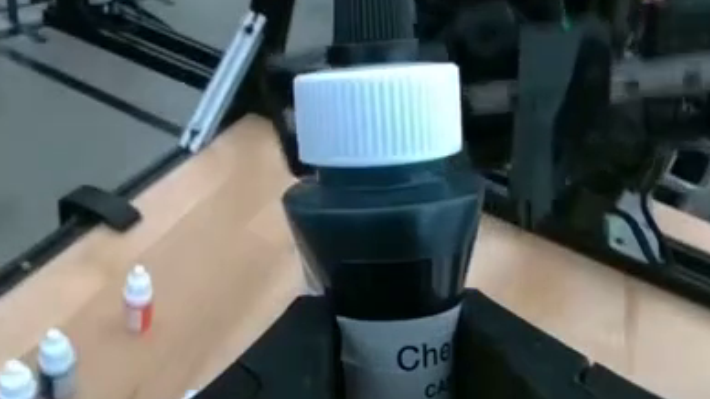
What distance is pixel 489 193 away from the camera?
1.972 ft

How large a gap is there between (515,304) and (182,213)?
0.29m

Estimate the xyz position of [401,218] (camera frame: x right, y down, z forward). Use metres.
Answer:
(0.007, 0.003, 0.087)

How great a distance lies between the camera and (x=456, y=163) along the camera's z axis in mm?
96

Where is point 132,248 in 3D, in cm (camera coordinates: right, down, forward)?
(-16.7, 3.6, 44.1)

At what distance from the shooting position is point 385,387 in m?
0.09

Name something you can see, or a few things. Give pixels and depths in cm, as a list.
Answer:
- black bottle (376,244): 8.8 cm

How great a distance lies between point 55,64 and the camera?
2281 millimetres

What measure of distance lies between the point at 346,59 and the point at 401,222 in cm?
2.6

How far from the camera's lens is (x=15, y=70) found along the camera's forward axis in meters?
2.19

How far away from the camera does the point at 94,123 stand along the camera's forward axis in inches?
79.80

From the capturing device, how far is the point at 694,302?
22.61 inches

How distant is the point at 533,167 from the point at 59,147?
1.97 meters

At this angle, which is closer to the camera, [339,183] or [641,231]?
[339,183]

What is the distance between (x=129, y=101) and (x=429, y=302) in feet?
7.55

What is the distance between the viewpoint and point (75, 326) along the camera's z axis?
0.37m

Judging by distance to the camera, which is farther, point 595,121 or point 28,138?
point 28,138

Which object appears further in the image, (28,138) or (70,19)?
(28,138)
